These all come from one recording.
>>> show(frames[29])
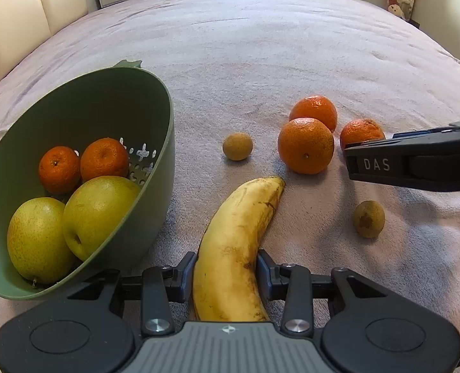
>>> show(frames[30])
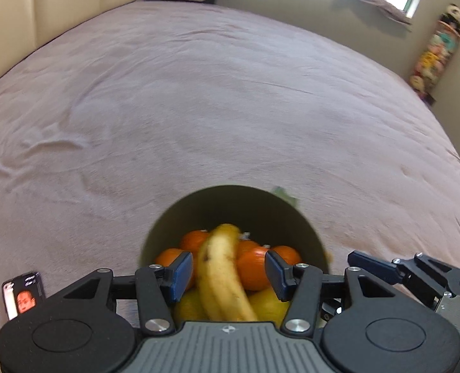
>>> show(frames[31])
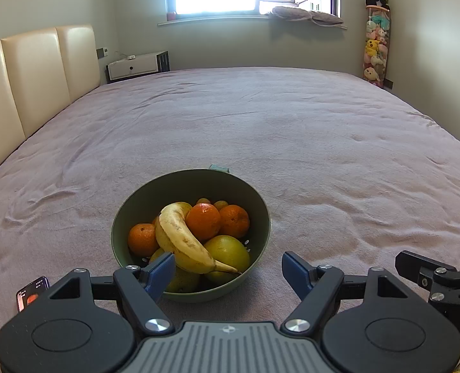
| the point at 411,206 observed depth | 37cm |
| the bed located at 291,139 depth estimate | 58cm |
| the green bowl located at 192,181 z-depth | 35cm |
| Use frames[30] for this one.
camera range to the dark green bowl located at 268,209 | 27cm |
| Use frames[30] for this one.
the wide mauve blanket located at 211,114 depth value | 46cm |
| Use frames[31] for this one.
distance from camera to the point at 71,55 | 105cm |
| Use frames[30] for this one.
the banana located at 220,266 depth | 20cm |
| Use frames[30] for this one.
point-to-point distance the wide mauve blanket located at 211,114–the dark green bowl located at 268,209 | 27cm |
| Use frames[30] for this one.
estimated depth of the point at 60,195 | 29cm |
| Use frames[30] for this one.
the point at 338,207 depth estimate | 38cm |
